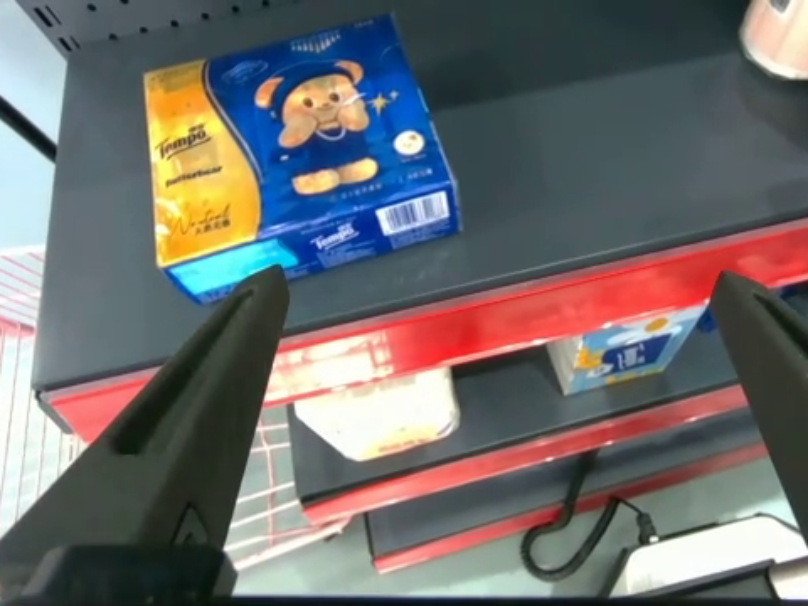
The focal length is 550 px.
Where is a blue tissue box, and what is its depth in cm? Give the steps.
Position in the image: (302, 152)
Opposite edges: (152, 194), (430, 116)
Span in the image = √((430 − 152)² + (194 − 116)²) = 289 px
Real span ≈ 15.7 cm
Distance = focal length × real span ÷ span in the image = 550 × 15.7 ÷ 289 = 29.9 cm
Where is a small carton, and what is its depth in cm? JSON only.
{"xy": [623, 354], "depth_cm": 62.3}
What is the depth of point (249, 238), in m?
0.28
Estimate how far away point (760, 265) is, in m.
0.34
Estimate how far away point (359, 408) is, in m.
0.57
